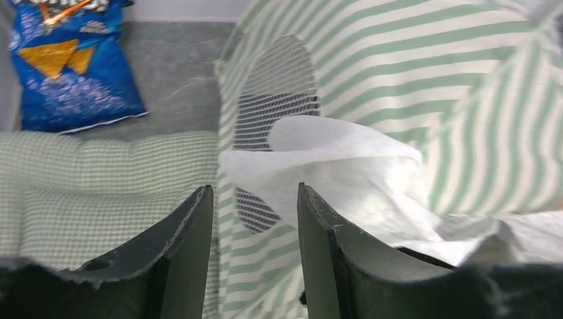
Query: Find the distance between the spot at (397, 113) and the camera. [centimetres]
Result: 24.2 cm
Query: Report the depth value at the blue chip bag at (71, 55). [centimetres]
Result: 48.8 cm
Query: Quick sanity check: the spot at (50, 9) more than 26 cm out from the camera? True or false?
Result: True
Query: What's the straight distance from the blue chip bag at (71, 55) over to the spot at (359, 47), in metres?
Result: 0.428 m
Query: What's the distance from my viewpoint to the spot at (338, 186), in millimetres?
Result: 224 mm
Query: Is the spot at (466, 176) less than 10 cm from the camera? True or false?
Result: False
